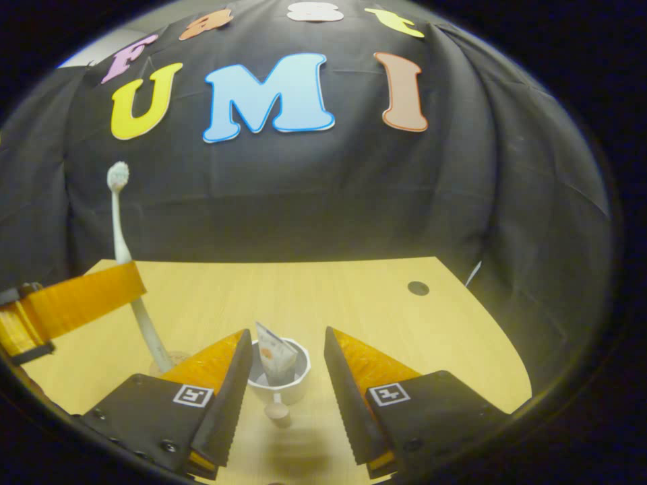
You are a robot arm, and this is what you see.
Query: Range to the wooden desktop located at (370, 316)?
Result: 38.9 centimeters.
Query: Estimate the camera's range to the round coaster located at (175, 358).
Result: 23.6 centimeters.
Query: From where the camera stands, is the spot at pixel (385, 261) or the white cup located at (290, 386) closer?
Result: The white cup located at (290, 386).
Query: I need the depth offset of the spot at pixel (294, 286) relative to the spot at pixel (351, 349), please.
Result: 36.0 centimeters.
